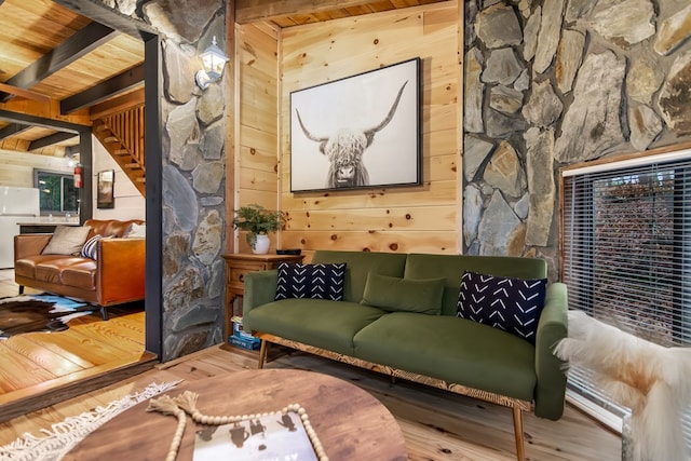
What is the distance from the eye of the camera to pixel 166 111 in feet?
8.27

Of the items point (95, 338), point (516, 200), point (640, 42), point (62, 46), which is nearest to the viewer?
point (640, 42)

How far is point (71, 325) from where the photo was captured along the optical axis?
3199 millimetres

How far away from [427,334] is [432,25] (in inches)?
91.2

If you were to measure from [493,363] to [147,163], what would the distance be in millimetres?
2541

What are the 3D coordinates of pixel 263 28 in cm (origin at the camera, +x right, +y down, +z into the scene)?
(-77, -190, 328)

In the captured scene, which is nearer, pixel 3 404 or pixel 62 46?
pixel 3 404

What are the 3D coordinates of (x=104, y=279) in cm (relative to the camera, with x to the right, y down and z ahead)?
(-230, 46, 332)

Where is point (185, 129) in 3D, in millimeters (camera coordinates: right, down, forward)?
(-1218, -771, 2650)

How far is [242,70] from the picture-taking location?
3113 millimetres

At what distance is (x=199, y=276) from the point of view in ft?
9.16

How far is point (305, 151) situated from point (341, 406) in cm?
252

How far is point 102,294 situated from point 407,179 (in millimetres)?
3039

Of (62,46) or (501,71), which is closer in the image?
(501,71)

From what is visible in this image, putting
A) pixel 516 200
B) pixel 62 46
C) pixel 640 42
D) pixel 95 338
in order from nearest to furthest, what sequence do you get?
pixel 640 42
pixel 516 200
pixel 95 338
pixel 62 46

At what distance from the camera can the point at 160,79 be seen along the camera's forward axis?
2477 millimetres

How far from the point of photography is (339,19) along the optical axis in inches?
123

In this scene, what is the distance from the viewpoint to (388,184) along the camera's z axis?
9.34 feet

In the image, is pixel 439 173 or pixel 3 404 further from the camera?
pixel 439 173

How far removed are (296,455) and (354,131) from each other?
8.33ft

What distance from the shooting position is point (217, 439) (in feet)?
3.11

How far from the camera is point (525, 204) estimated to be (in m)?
2.27

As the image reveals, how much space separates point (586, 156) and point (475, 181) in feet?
2.34
